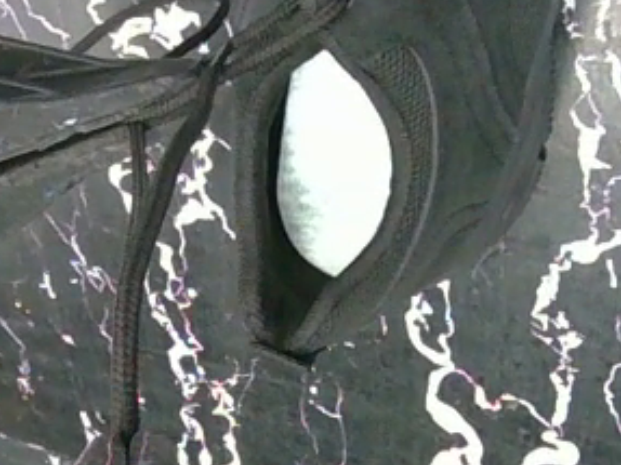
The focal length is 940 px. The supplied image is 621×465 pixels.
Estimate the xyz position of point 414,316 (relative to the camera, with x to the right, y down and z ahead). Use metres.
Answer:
(0.042, 0.036, 0.398)

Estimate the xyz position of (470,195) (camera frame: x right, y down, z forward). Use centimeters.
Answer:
(4.5, -1.0, 28.4)

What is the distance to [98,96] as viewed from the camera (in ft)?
0.76

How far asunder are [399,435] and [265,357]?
0.07 m

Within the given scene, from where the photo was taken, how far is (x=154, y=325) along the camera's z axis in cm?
46.5

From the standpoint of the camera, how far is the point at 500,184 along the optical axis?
29.7cm

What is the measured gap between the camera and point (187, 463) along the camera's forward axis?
0.51 meters

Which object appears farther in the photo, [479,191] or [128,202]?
[128,202]

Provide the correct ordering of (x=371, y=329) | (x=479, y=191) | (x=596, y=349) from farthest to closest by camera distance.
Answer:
(x=371, y=329) > (x=596, y=349) > (x=479, y=191)

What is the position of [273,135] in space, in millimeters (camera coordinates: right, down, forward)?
(-12, -28, 280)

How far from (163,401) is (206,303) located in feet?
0.26

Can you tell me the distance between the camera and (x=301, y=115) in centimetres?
27.7

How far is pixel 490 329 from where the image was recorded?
38.6 centimetres

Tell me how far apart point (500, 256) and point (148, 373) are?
206mm

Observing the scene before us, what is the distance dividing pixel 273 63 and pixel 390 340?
0.606 ft

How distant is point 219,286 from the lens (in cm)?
43.5

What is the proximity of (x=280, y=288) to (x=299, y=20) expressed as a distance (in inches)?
3.29

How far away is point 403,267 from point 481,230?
4.2 cm

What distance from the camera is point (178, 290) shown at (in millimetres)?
447

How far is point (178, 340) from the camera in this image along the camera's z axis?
46.4 centimetres

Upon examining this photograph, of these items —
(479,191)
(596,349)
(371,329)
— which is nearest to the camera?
(479,191)
